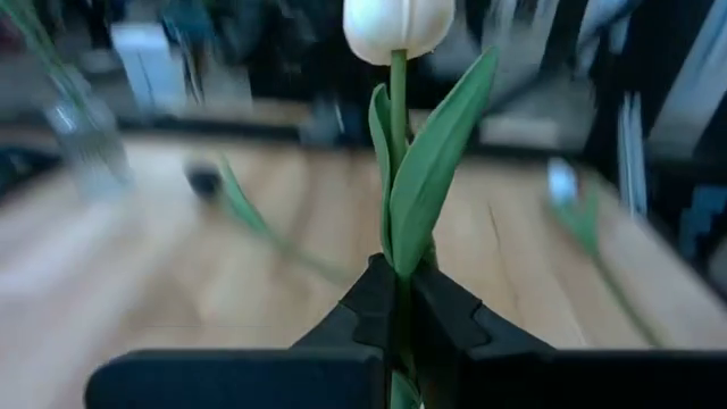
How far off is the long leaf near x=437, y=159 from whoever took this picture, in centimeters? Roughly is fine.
9 centimeters
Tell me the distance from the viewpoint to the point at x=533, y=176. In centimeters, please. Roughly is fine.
52 centimeters
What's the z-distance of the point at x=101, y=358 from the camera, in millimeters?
249 millimeters
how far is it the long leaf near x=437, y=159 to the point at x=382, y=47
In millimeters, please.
34 millimeters
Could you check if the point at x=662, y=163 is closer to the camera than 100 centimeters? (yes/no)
Yes
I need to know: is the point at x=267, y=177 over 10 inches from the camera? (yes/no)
Yes
